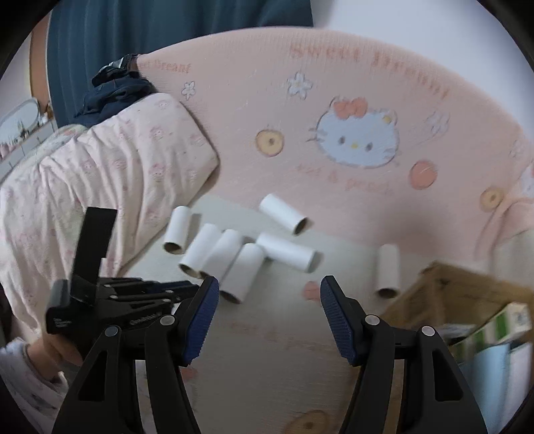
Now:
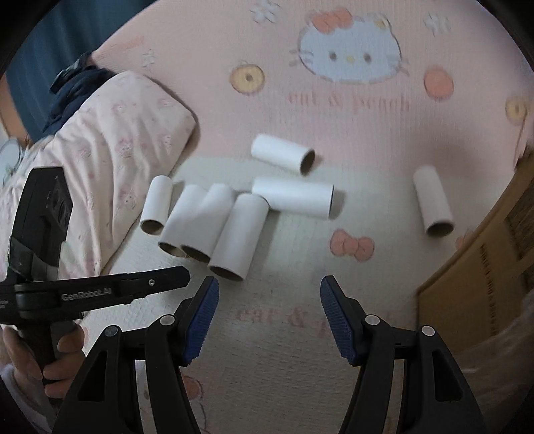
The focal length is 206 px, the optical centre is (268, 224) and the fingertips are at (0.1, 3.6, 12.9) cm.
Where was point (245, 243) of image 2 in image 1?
[245, 278]
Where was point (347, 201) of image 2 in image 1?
[322, 260]
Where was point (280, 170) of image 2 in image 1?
[277, 226]
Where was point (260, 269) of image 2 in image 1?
[252, 298]
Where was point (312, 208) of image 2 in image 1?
[296, 263]
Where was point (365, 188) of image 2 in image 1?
[339, 252]
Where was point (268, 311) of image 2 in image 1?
[254, 327]
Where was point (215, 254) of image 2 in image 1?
[224, 283]
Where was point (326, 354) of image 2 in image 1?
[293, 366]
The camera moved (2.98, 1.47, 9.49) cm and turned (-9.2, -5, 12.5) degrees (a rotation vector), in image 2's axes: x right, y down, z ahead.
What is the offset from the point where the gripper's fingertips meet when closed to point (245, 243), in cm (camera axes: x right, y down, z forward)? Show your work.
Same point in image 1: (245, 278)
Lens distortion: small
Without the rotation = (245, 278) rotated by (9.2, 5, -12.5) degrees = (272, 246)
Disparity in x = 272 - 245 = 27 px
Pixels from centre = 272 - 268 = 4 px
Depth = (focal length * move right - pixels from centre * move ahead) / disparity = (206 * 2.98 - 4 * 9.49) / 27 = (613.88 - 37.96) / 27 = 575.92 / 27 = 21.3 cm
Right of the camera = (x - centre x) * depth / focal length = (245 - 268) * 21.3 / 206 = -2.4 cm
Down from the camera = (y - centre y) * depth / focal length = (243 - 224) * 21.3 / 206 = 2.0 cm
Offset = (right, down, depth) - fingertips = (-2.4, 2.0, 21.3) - (0.1, 3.6, 12.9) = (-2.5, -1.6, 8.4) cm
Is that point where the fingertips would close? no
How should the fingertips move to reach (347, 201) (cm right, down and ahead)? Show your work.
Same point in image 1: (322, 260)
Lens distortion: too large to triangulate
Depth by eye ≈ 23.6 cm
Right of the camera ≈ 9.6 cm
Down from the camera ≈ -2.8 cm
Offset = (right, down, depth) - fingertips = (9.6, -2.8, 23.6) - (0.1, 3.6, 12.9) = (9.5, -6.4, 10.7) cm
Is that point where the fingertips would close? no
